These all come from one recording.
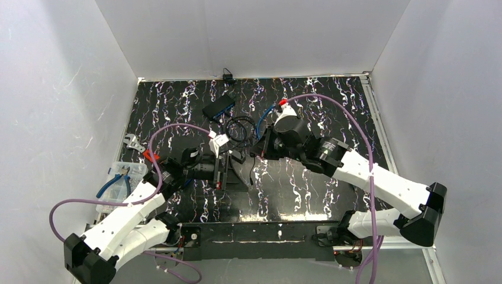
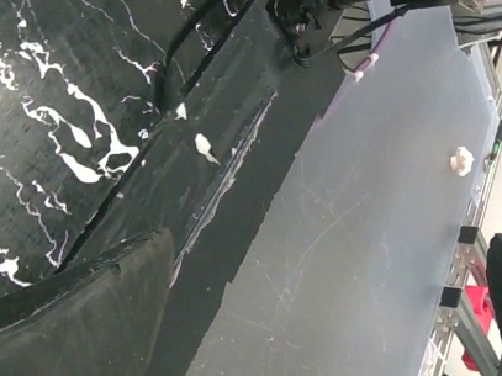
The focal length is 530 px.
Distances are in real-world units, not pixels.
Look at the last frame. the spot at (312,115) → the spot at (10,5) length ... 0.268 m
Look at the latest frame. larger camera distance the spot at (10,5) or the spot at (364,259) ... the spot at (364,259)
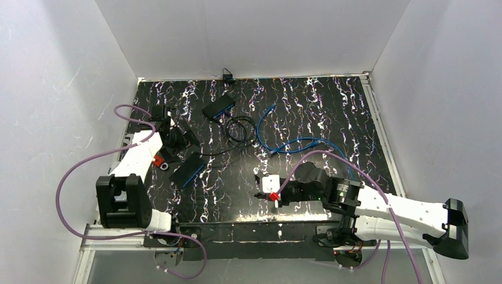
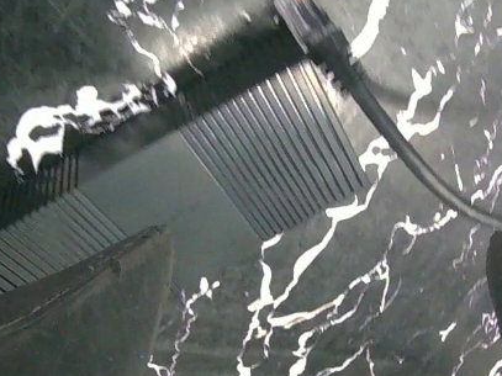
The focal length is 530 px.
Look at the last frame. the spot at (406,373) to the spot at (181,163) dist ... 0.246 m
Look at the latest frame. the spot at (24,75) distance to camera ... 0.191 m
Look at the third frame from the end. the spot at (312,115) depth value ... 0.489 m
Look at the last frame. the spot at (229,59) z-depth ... 0.200 m
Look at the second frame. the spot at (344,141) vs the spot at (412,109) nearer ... the spot at (344,141)
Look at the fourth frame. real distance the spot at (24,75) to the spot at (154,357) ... 0.158 m
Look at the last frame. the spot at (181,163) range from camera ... 0.191 m
